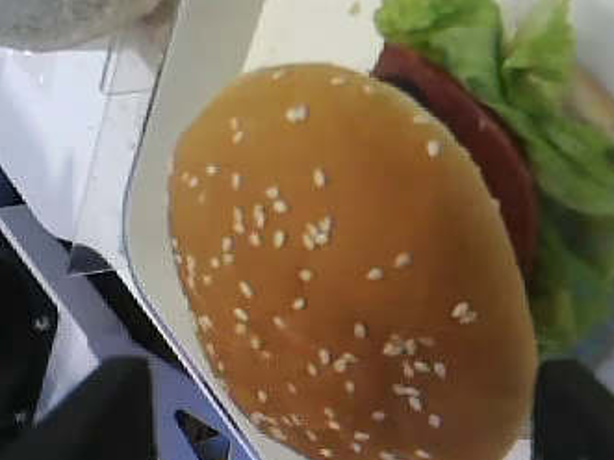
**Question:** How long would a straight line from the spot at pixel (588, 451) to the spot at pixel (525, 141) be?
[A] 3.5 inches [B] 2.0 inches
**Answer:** A

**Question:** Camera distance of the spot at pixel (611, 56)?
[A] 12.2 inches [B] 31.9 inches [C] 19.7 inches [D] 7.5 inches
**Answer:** D

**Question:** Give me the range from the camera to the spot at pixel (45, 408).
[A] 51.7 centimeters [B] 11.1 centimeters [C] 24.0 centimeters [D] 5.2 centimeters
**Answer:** A

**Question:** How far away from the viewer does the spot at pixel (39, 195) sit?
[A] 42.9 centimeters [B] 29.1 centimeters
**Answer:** A

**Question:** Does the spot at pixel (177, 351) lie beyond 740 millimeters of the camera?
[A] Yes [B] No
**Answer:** B

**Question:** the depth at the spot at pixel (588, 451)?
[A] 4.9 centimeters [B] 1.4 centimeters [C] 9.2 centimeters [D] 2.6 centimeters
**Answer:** C

